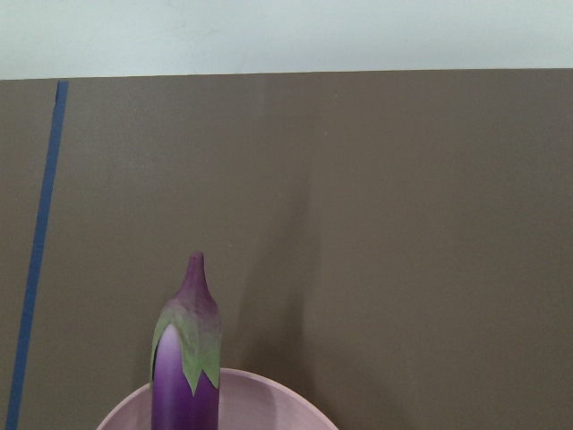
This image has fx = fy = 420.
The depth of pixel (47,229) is 32.9 cm.
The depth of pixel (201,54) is 41.6 cm.
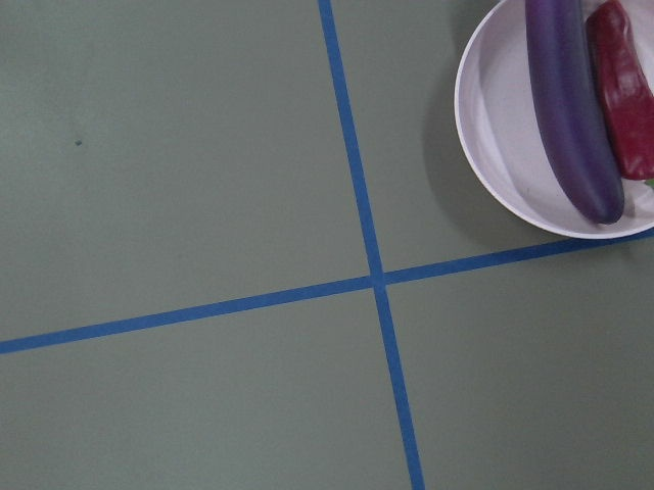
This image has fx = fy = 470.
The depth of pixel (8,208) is 39.1 cm.
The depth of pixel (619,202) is 33.2 cm.
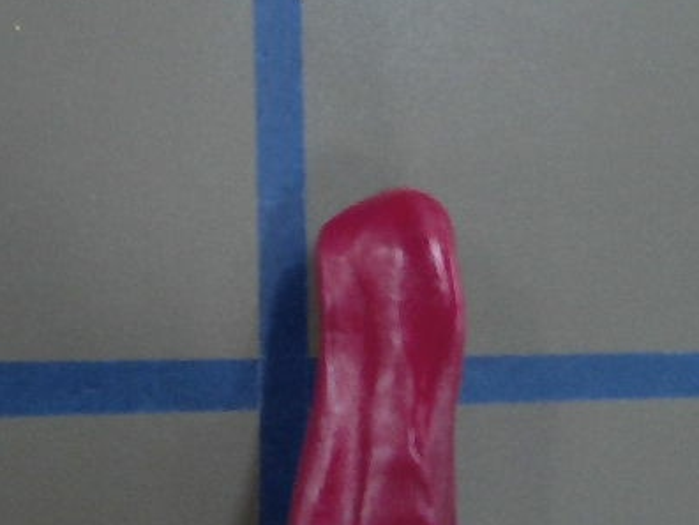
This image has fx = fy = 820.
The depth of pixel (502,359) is 17.4 cm.
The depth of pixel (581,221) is 18.1 cm.
